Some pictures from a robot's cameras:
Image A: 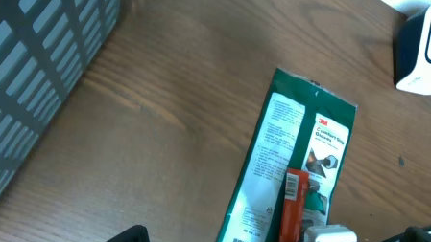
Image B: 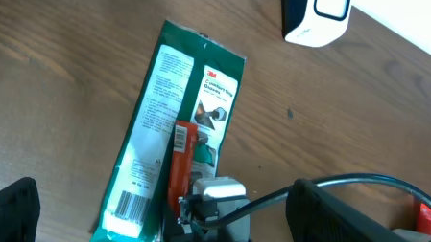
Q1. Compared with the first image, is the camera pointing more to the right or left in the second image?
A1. right

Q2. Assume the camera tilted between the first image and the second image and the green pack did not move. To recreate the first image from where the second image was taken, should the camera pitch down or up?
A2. up

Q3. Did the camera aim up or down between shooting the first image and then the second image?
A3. down

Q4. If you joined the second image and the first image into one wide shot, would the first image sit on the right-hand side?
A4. no

